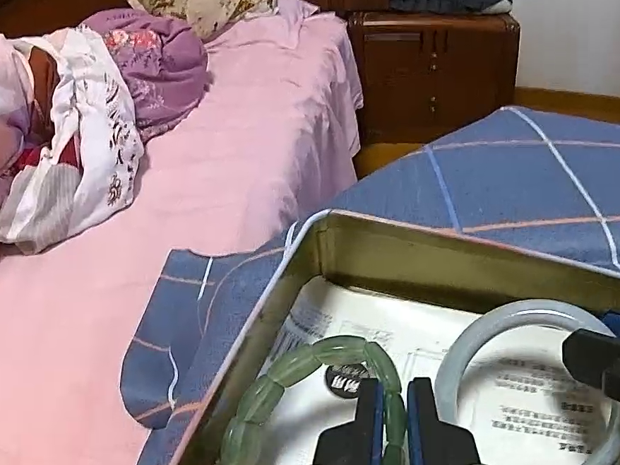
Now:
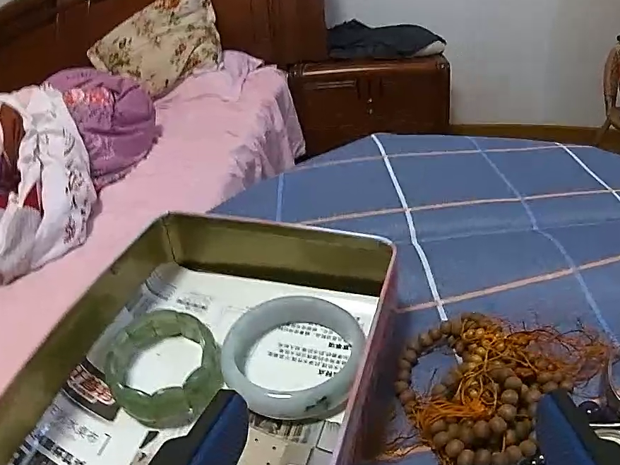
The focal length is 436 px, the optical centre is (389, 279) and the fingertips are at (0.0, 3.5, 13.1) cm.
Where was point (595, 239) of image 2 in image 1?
out of view
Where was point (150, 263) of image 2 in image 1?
[293, 280]
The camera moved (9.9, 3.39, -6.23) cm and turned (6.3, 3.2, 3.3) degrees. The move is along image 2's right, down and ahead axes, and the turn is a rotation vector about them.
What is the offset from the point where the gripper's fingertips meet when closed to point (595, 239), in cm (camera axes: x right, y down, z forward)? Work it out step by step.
Same point in image 1: out of view, so can't triangulate
Depth ≈ 29.2 cm
Right of the camera ≈ 15.0 cm
Down from the camera ≈ -2.9 cm
From the fingertips = (right, down, depth) - fingertips = (15.0, -2.9, 29.2) - (0.0, 3.5, 13.1) = (15.0, -6.4, 16.1) cm
Is that point where the fingertips would close? no
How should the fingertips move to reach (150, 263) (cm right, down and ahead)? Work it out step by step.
Same point in image 1: (293, 280)
Lens distortion: too large to triangulate
Depth ≈ 24.0 cm
Right of the camera ≈ -14.8 cm
Down from the camera ≈ -1.0 cm
From the fingertips = (right, down, depth) - fingertips = (-14.8, -1.0, 24.0) - (0.0, 3.5, 13.1) = (-14.8, -4.5, 10.9) cm
Is that point where the fingertips would close? no
